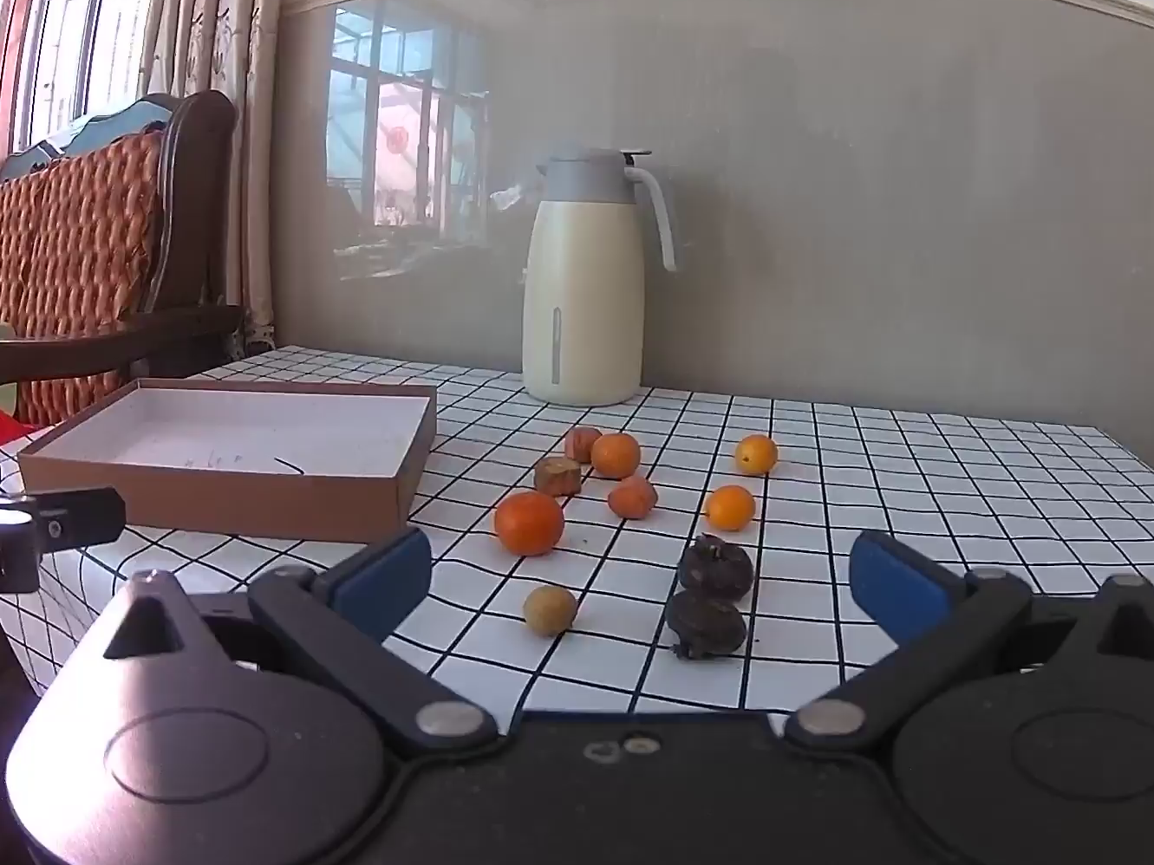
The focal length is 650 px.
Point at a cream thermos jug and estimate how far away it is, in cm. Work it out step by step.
Position in the image: (583, 279)
Endpoints: (595, 405), (605, 150)
Apparent span = √((605 − 595)² + (405 − 150)²) = 255 px
Physical span ≈ 26.8 cm
Depth = focal length × physical span ÷ apparent span = 650 × 26.8 ÷ 255 = 68.3 cm
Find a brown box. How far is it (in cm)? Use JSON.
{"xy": [227, 436], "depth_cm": 50.7}
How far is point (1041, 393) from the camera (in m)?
0.699
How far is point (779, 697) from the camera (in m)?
0.267
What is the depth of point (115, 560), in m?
0.302
